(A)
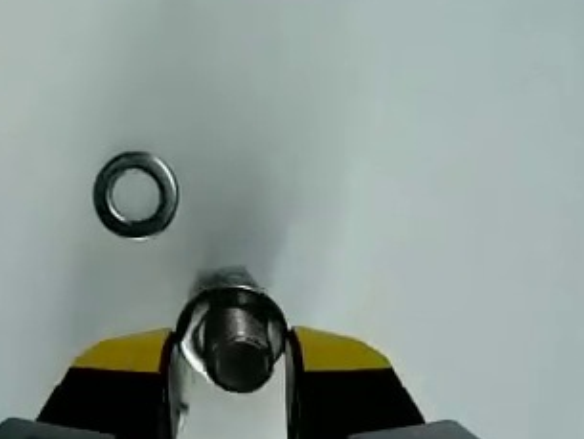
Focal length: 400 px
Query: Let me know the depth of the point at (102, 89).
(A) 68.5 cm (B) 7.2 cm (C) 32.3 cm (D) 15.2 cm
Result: D
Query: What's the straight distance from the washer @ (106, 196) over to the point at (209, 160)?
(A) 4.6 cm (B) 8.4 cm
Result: A
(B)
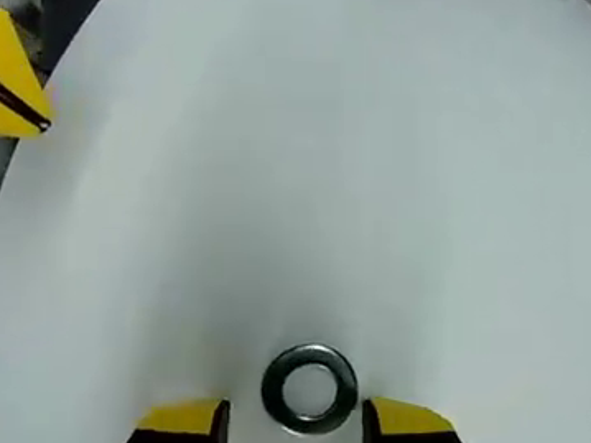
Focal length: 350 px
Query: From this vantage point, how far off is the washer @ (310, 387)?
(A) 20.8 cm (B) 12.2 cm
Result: B
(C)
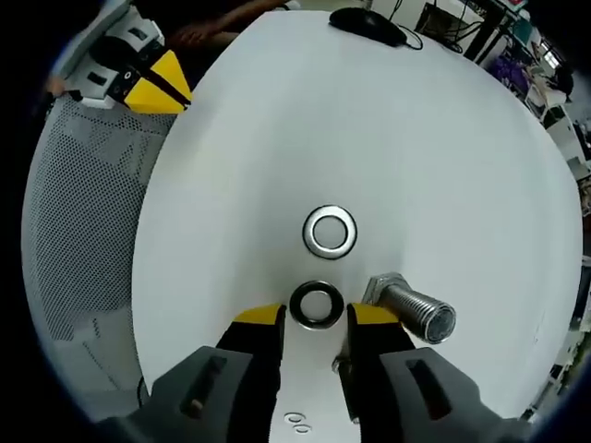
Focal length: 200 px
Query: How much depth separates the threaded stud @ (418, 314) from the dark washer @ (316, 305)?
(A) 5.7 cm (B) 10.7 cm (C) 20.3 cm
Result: A
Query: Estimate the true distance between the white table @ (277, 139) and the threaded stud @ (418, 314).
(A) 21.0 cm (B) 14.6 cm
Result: B
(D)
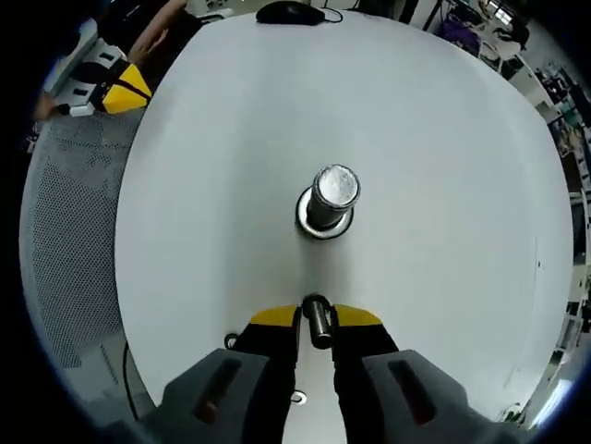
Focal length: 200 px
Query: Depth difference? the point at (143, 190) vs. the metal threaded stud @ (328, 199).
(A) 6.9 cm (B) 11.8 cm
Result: A
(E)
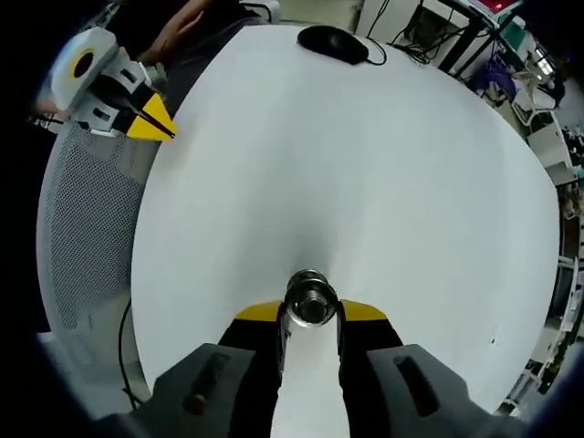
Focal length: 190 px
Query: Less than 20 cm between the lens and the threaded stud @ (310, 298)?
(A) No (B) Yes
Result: B
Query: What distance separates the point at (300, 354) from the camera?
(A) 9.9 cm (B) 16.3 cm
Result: B
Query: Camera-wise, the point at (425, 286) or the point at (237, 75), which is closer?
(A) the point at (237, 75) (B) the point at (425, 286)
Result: B
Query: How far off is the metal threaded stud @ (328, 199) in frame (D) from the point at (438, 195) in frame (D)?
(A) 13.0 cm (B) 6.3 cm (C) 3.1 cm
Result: A
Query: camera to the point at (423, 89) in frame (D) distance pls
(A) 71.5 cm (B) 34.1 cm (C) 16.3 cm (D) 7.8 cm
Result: C
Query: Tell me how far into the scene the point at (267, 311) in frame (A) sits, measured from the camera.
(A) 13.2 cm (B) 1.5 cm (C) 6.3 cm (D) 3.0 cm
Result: A
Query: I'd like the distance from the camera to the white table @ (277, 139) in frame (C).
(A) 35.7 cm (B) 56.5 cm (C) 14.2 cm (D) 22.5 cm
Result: C
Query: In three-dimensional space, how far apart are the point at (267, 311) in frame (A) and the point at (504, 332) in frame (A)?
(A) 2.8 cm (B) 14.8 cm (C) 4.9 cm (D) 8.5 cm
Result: B
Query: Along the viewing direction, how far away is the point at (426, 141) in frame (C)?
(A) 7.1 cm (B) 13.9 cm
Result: B
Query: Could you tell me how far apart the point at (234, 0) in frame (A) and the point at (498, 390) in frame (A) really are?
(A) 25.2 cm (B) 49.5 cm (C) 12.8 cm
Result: A
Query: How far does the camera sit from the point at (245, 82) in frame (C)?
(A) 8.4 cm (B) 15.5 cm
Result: B
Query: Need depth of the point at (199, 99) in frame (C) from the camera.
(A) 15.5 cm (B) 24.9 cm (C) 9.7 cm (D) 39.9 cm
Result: A
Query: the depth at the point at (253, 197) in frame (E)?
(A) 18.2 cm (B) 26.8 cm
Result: A
